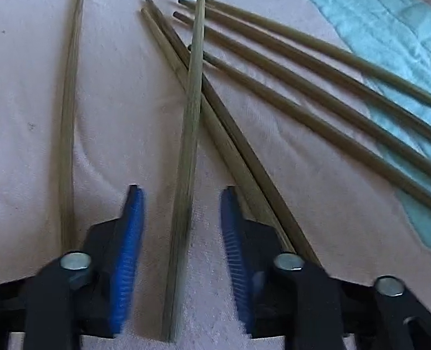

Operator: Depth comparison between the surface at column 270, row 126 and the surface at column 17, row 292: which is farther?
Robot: Of the surface at column 270, row 126 and the surface at column 17, row 292, the camera is farther from the surface at column 270, row 126.
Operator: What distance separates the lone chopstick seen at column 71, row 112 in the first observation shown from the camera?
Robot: The distance from the camera to the lone chopstick seen at column 71, row 112 in the first observation shown comes out to 16 cm.
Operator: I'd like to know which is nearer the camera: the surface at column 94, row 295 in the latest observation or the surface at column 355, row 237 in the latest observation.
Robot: When the surface at column 94, row 295 in the latest observation and the surface at column 355, row 237 in the latest observation are compared by distance to the camera, the closer is the surface at column 94, row 295 in the latest observation.
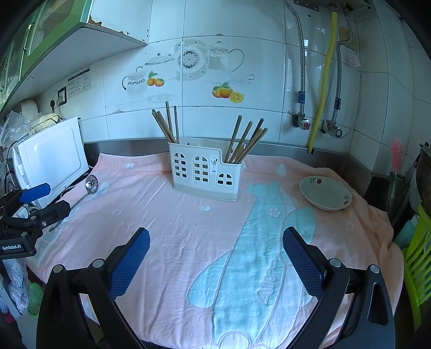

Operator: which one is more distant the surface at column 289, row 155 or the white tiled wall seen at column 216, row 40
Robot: Between the surface at column 289, row 155 and the white tiled wall seen at column 216, row 40, the object deeper in the scene is the surface at column 289, row 155.
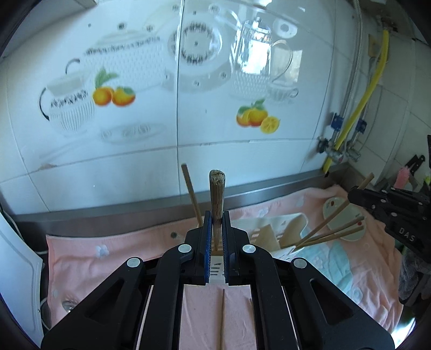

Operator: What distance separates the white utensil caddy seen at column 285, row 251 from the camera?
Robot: The photo places the white utensil caddy seen at column 285, row 251 at a depth of 23 cm.
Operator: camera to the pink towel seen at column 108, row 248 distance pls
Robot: Seen from the camera, the pink towel seen at column 108, row 248 lies at a depth of 28 cm.
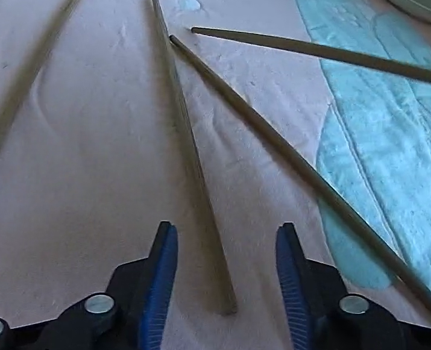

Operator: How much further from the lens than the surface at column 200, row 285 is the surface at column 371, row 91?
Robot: The difference in camera distance, the surface at column 371, row 91 minus the surface at column 200, row 285, is 12 cm.
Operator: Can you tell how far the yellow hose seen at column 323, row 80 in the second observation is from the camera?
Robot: Measured from the camera, the yellow hose seen at column 323, row 80 in the second observation is 35 cm away.
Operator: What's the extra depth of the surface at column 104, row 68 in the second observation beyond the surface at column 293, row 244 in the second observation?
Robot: Measured from the camera, the surface at column 104, row 68 in the second observation sits behind the surface at column 293, row 244 in the second observation by 32 cm.
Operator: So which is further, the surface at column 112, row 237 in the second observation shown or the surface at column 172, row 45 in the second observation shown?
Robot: Measured from the camera, the farther of the surface at column 112, row 237 in the second observation shown and the surface at column 172, row 45 in the second observation shown is the surface at column 172, row 45 in the second observation shown.
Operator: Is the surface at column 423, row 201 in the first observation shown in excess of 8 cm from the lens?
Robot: yes
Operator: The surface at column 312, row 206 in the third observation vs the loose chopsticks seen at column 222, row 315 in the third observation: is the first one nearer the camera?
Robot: no
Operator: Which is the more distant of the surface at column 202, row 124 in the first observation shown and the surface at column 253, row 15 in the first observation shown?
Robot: Of the surface at column 202, row 124 in the first observation shown and the surface at column 253, row 15 in the first observation shown, the one sitting further away is the surface at column 253, row 15 in the first observation shown.
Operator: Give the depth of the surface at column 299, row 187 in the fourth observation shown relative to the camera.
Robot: The estimated depth of the surface at column 299, row 187 in the fourth observation shown from the camera is 19 cm.
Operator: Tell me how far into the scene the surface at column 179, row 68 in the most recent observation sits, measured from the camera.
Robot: Looking through the camera, the surface at column 179, row 68 in the most recent observation is about 22 cm away.
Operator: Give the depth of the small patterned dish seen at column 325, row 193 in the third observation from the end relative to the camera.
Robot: The depth at the small patterned dish seen at column 325, row 193 in the third observation from the end is 45 cm.
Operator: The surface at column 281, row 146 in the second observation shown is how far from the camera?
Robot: The surface at column 281, row 146 in the second observation shown lies at roughly 51 cm from the camera.
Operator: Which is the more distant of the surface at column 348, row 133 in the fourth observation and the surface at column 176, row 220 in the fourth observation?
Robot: Comparing how far the surface at column 348, row 133 in the fourth observation and the surface at column 176, row 220 in the fourth observation are from the camera, the farther is the surface at column 348, row 133 in the fourth observation.
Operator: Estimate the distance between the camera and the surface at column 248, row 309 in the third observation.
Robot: From the lens, the surface at column 248, row 309 in the third observation is about 24 cm away.
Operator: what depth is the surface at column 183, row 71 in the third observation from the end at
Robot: The surface at column 183, row 71 in the third observation from the end sits 43 cm from the camera.
